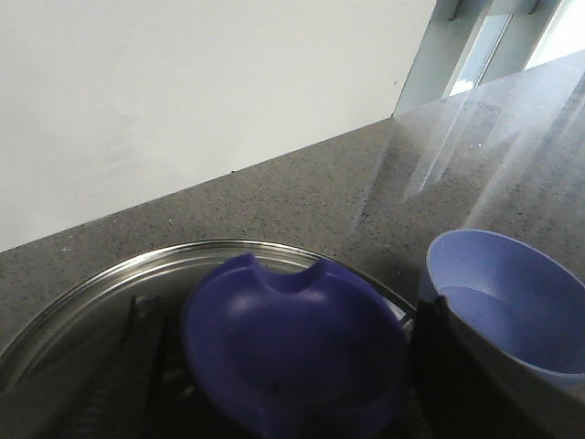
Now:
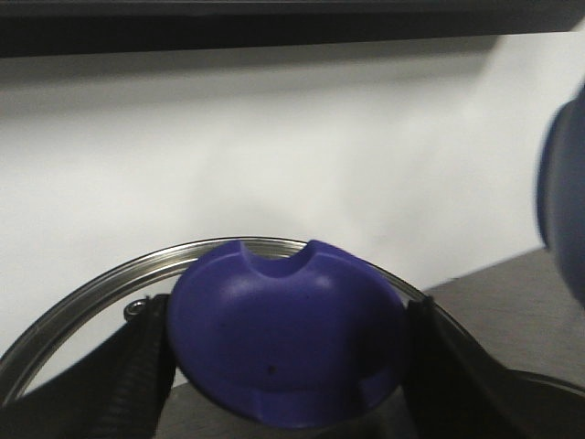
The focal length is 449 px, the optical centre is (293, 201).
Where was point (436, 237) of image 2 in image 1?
[209, 120]
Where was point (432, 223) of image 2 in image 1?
[203, 102]
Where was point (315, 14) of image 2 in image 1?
out of view
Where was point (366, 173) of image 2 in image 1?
[97, 18]
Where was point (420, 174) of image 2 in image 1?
[179, 34]
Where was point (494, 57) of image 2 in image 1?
out of view
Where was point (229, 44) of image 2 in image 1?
out of view
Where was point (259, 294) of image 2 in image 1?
moved
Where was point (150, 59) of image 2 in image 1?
out of view
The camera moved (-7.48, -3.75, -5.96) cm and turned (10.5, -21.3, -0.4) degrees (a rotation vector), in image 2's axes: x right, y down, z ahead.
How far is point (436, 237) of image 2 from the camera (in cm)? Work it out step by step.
Same point in image 1: (209, 120)
Lens distortion: small
With the camera's turn undone = (209, 120) rotated by (-10.5, 21.3, 0.4) degrees = (379, 204)
Shift in x = 379 - 436 = -57 px
Pixels from centre = 379 - 293 = 86 px
Depth = (focal length * move right - pixels from centre * move ahead) / shift = (449 * (-7.48) - 86 * (-5.96)) / (-57) = (-3358.52 - (-512.56)) / (-57) = -2845.96 / (-57) = 49.9 cm
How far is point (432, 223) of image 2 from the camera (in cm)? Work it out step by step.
Same point in image 1: (203, 102)
Lens distortion: small
With the camera's turn undone = (203, 102) rotated by (-10.5, 21.3, 0.4) degrees = (373, 187)
Shift in x = 373 - 432 = -59 px
Pixels from centre = 373 - 293 = 80 px
Depth = (focal length * move right - pixels from centre * move ahead) / shift = (449 * (-7.48) - 80 * (-5.96)) / (-59) = (-3358.52 - (-476.8)) / (-59) = -2881.72 / (-59) = 48.8 cm
